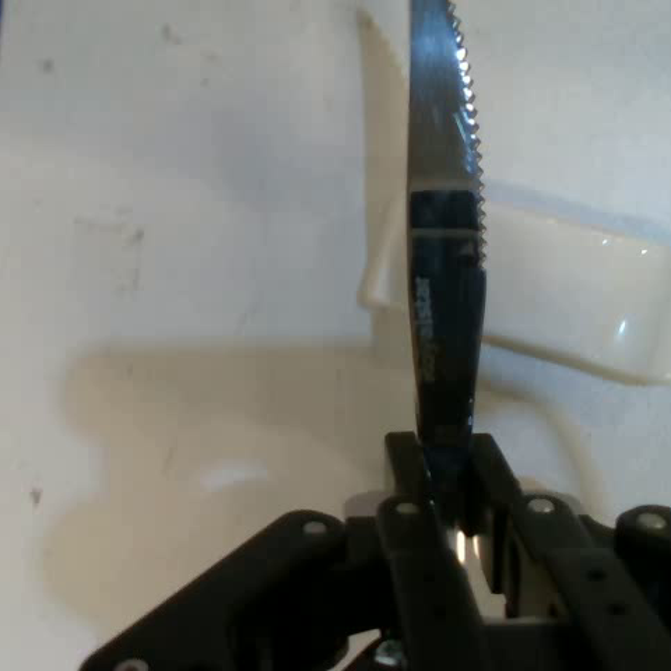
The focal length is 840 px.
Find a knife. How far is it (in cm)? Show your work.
Position in the image: (448, 266)
Edges: (409, 262), (483, 260)
Size in pixels = sqrt((483 - 409)**2 + (262 - 260)**2) = 74 px
Actual size ~ 1.4 cm
Depth = focal length * actual size / size in pixels = 840 * 1.4 / 74 = 15.9 cm
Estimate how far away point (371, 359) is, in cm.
21.8
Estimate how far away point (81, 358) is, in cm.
22.8
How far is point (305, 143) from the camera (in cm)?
21.8
